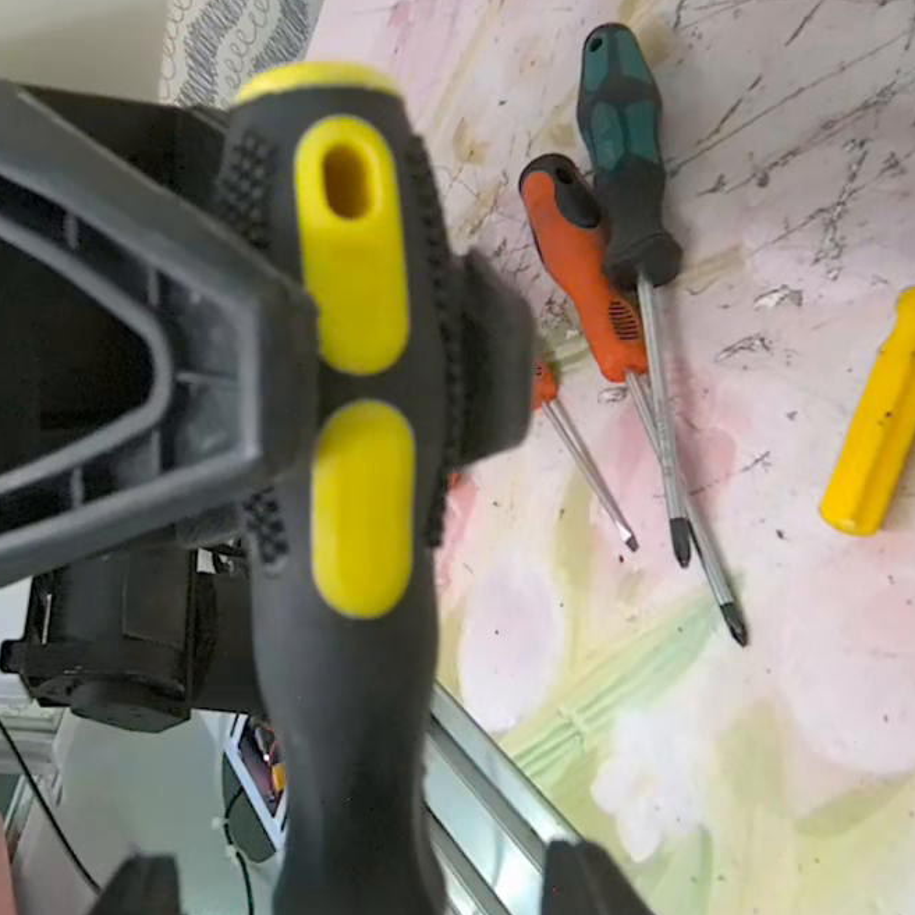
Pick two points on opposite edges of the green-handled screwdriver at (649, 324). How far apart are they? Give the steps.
True size ≈ 20.2 cm
Edge pixels: (607, 24), (684, 565)
Size in pixels = sqrt((684 - 607)^2 + (565 - 24)^2) = 546 px
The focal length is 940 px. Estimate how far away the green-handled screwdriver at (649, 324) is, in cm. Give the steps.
Depth = focal length * true size / size in pixels = 940 * 20.2 / 546 = 34.8 cm
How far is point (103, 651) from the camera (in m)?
0.41
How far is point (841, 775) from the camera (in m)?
0.27
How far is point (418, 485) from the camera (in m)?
0.09
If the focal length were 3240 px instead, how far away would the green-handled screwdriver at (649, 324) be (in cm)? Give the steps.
Depth = focal length * true size / size in pixels = 3240 * 20.2 / 546 = 119.9 cm
